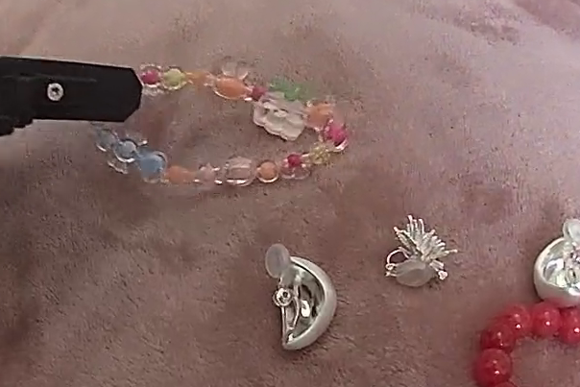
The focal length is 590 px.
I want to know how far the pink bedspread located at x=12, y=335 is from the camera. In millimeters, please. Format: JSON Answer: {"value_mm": 165}
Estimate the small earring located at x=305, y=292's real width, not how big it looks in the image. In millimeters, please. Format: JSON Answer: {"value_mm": 17}
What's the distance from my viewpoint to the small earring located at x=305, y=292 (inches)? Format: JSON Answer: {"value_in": 6.6}
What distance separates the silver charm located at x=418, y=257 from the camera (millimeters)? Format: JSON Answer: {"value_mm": 170}
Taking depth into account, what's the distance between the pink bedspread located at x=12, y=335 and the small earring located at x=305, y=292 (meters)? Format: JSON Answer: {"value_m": 0.090}
